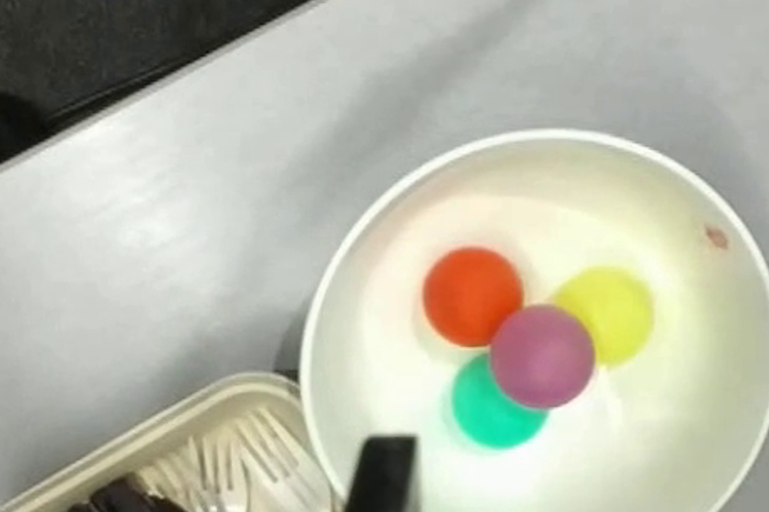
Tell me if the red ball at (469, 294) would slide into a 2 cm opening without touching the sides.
no
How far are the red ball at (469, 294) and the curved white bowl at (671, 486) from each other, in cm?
about 11.1 cm
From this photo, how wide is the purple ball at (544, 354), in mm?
about 40 mm
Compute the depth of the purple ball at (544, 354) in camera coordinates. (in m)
about 0.466 m
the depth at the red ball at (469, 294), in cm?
about 48.4 cm
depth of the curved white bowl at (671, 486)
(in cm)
about 48.7 cm
